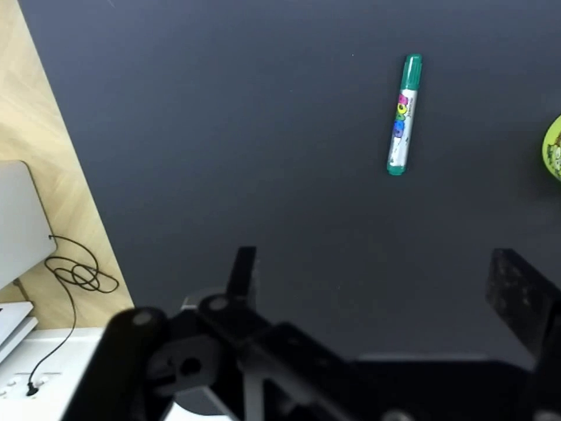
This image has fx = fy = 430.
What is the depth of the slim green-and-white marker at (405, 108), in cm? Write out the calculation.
Physical size ≈ 11.9 cm
Endpoints: (394, 175), (414, 54)
Size in pixels = sqrt((414 - 394)^2 + (175 - 54)^2) = 123 px
Distance = focal length * physical size / size in pixels = 430 * 11.9 / 123 = 41.6 cm
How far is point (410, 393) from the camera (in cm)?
8.3
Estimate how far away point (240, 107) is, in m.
0.46
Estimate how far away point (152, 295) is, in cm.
57.3
